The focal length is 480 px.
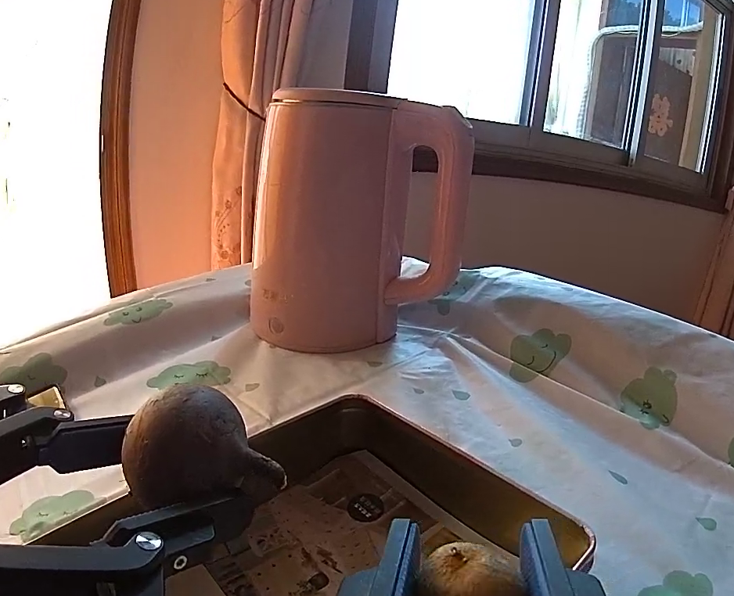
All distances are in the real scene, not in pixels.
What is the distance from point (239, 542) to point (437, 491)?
0.103 metres

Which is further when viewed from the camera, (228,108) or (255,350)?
(228,108)

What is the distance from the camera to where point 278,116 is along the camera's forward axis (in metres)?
0.364

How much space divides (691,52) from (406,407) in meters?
2.212

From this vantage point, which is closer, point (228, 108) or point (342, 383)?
point (342, 383)

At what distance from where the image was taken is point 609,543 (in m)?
0.195

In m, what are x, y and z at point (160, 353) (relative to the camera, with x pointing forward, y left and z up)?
(0.398, 0.185, -0.039)

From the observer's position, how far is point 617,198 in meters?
1.500

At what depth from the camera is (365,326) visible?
1.347 ft

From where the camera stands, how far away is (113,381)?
0.359 m

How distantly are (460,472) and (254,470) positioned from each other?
102 millimetres

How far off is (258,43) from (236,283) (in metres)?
0.619

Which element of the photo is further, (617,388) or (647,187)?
(647,187)

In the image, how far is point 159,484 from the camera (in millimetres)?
134

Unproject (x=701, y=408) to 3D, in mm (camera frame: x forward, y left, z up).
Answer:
(274, -236, -70)

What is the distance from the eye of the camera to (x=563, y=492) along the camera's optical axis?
0.770 ft

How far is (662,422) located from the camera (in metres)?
0.289
